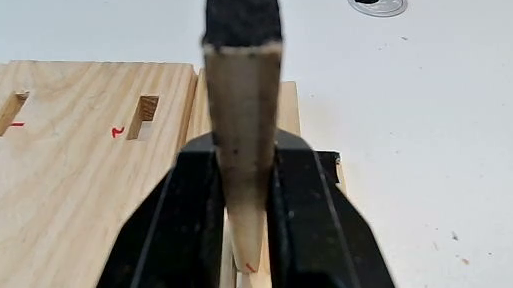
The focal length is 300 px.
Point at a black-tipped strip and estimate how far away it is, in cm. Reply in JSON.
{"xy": [240, 84], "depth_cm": 5.5}
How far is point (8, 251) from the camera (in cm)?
14.5
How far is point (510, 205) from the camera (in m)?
0.179
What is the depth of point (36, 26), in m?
0.293
